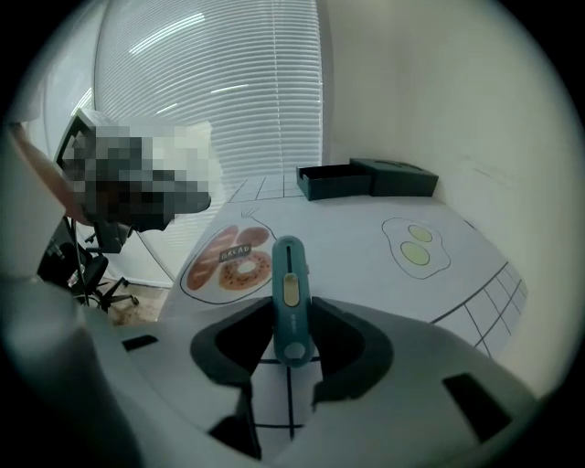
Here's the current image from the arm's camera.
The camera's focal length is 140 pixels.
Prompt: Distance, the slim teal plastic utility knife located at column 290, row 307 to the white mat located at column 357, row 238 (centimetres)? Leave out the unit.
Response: 14.2

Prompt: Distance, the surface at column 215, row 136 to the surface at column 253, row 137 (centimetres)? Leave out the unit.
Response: 14.6

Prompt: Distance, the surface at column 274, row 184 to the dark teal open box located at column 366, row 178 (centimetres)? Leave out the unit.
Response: 25.4

